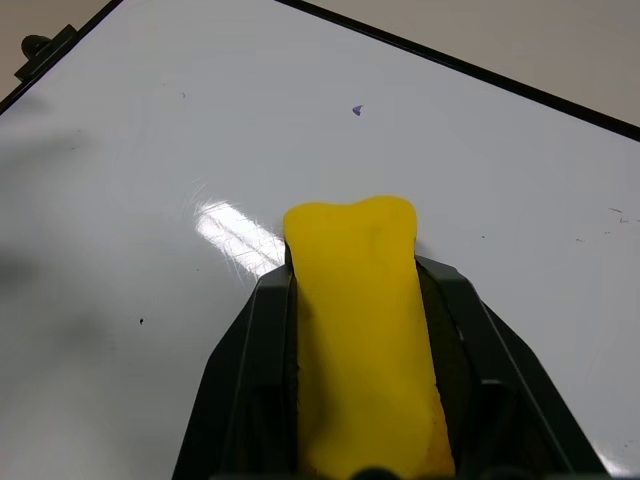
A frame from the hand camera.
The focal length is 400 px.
1. Would you say the eraser located at <360, 329> lies more than 11 centimetres from where the camera is? Answer yes or no.
no
2. Would you say pixel <408, 443> lies more than 3.8 centimetres from where the camera is? Answer yes or no.
yes
3. Would you say pixel <262, 261> lies more than 9 centimetres from where the camera is? Answer yes or no.
yes
4. Would you say pixel <390, 406> lies more than 10 centimetres from where the camera is? Answer yes or no.
no
